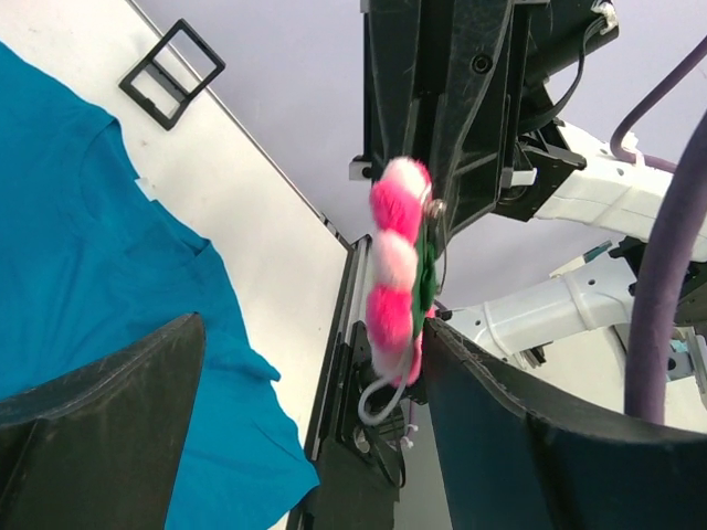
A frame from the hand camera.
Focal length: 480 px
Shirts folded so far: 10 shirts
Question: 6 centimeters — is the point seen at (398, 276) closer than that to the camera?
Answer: no

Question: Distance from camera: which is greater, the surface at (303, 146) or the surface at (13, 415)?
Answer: surface at (303, 146)

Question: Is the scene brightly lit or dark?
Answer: Brightly lit

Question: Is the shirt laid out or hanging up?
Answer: Laid out on the table

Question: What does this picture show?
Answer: A blue T-shirt lies on a white table beside a small black frame, with robot arms and a fuzzy pink and white item attached to one of them in view.

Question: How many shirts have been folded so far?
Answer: 10 shirts

